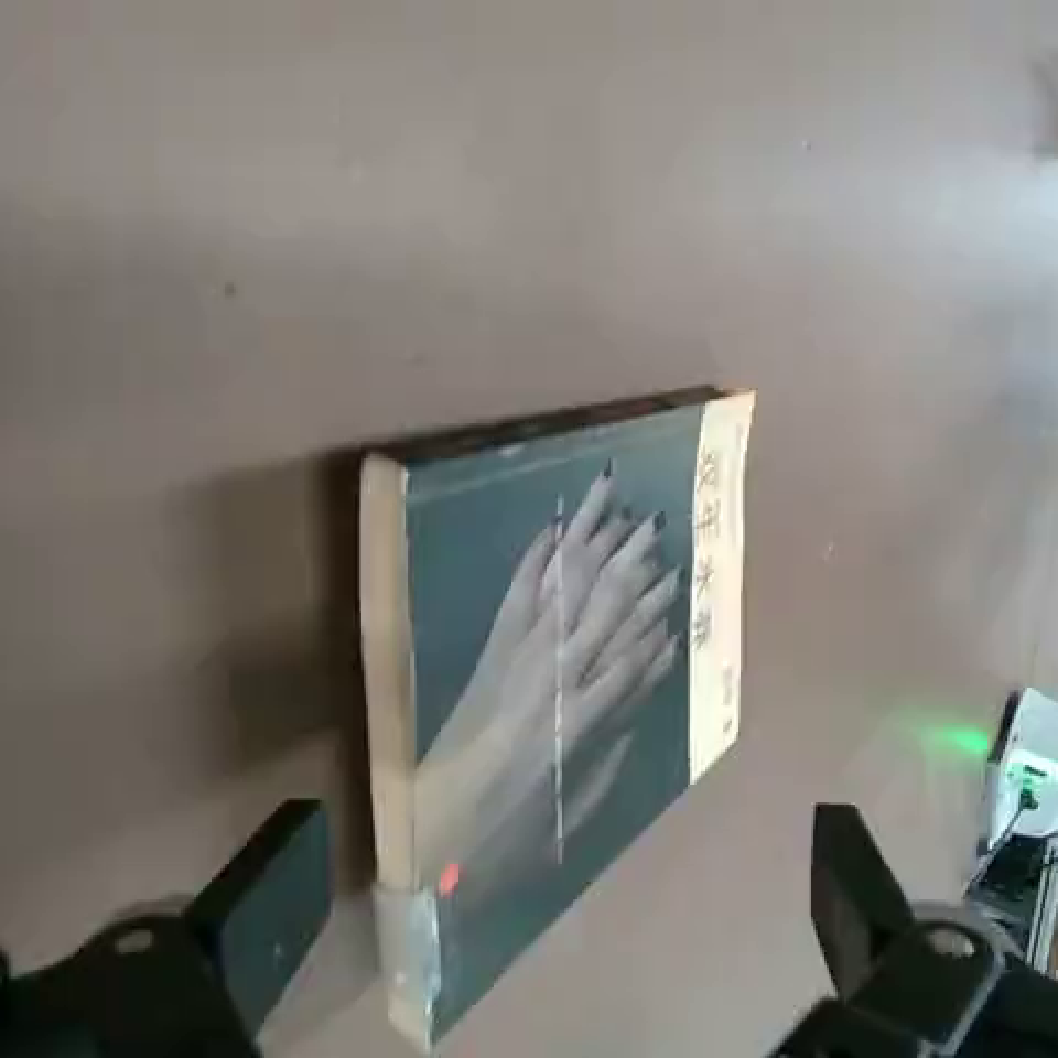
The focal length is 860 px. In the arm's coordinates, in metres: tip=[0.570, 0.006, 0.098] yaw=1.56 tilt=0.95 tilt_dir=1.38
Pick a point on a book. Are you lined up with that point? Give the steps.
Book: pixel (552, 686)
Where the gripper would land if lowered straight down: (263, 678)
Gap right in the picture ≈ 0.075 m
Gap up in the picture ≈ -0.023 m
Picture right, in the arm's axes = (cos(yaw), sin(yaw)) = (cos(1.56), sin(1.56)) = (0.011, 1.000)
Picture up, in the arm's axes = (-sin(yaw), cos(yaw)) = (-1.000, 0.011)
Move = gap right * picture right + gap up * picture up = 0.075 * (0.011, 1.000) + (-0.023) * (-1.000, 0.011) = (0.024, 0.075) m
Goal = tip + move = (0.570, 0.006) + (0.024, 0.075) = (0.594, 0.081) m
Distance to move = sqrt(0.024^2 + 0.075^2) = 0.079 m
Lined up (within 0.02 m)? 0.079 >= 0.02, so no
